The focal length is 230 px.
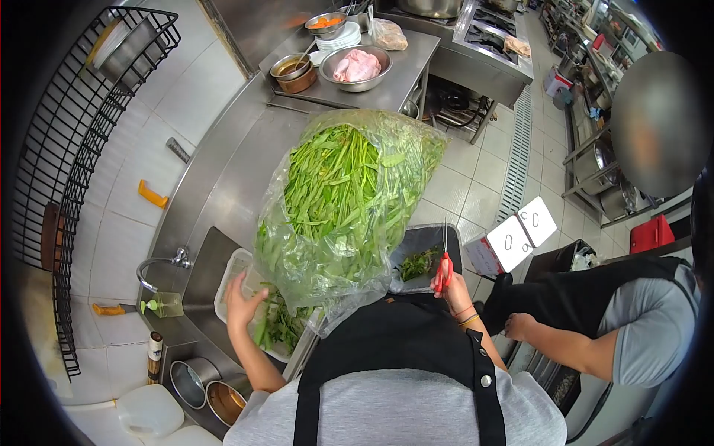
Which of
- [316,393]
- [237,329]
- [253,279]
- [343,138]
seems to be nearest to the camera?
[316,393]

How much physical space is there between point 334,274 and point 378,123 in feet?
1.215

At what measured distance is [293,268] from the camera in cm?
49.8

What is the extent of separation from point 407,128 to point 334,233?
310 mm

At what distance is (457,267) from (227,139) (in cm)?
101.7

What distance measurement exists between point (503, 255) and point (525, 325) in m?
0.580

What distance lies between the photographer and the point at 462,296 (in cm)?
39.6

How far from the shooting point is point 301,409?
176mm

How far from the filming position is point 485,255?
3.687ft

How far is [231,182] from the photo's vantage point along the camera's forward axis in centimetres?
69.6

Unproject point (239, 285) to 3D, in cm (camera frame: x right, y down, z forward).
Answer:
(-25.9, 13.2, 42.1)

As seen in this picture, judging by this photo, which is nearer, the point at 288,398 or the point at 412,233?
the point at 288,398

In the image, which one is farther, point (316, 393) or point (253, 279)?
point (253, 279)

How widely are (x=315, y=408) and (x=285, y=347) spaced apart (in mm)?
666

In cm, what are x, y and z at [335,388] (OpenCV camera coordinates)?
(-2.9, 18.4, 20.5)

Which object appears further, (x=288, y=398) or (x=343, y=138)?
(x=343, y=138)

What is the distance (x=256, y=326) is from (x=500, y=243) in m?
1.154

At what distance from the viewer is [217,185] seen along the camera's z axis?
69.3cm

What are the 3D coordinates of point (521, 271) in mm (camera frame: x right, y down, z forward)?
(1082, 328, 1248)

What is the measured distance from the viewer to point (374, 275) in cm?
50.7

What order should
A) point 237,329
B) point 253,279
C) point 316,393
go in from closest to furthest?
point 316,393 → point 237,329 → point 253,279

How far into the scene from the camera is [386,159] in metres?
0.483

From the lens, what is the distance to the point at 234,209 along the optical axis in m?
0.662
